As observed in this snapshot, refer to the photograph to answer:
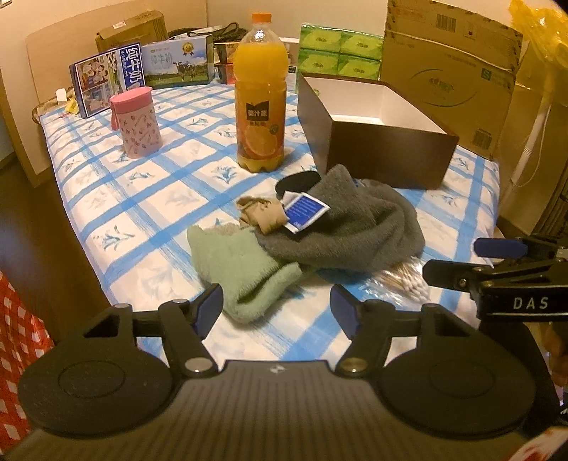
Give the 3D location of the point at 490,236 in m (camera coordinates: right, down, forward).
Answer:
(0.395, 0.022, 0.374)

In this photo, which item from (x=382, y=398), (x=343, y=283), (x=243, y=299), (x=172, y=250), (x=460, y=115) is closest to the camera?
(x=382, y=398)

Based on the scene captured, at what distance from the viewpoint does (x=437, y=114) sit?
61.0 cm

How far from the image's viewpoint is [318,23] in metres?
1.149

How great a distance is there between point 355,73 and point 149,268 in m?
0.775

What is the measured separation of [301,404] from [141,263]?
0.315 metres

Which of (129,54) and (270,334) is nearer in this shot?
(270,334)

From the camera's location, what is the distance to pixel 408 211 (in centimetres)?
32.7

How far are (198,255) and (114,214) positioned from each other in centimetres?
20.6

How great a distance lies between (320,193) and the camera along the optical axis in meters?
0.304

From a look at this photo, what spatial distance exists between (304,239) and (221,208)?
0.159 m

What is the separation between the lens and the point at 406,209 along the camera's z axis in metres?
0.328

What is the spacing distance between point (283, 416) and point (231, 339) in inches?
8.68

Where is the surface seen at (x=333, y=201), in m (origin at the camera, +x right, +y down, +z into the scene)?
(0.064, -0.026, 0.297)

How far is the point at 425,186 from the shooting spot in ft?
1.429

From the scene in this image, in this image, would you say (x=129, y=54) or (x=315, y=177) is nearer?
(x=315, y=177)

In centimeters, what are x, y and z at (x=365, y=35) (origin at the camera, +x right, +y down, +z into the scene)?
(26.6, -56.9, 61.5)

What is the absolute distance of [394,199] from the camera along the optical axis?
13.35 inches

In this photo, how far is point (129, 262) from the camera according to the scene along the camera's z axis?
0.996ft

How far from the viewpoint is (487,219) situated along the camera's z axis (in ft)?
1.263

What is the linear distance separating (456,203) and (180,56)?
101.3 centimetres

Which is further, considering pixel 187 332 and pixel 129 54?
pixel 129 54

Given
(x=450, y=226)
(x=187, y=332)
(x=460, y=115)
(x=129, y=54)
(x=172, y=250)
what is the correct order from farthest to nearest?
(x=129, y=54) → (x=460, y=115) → (x=450, y=226) → (x=172, y=250) → (x=187, y=332)
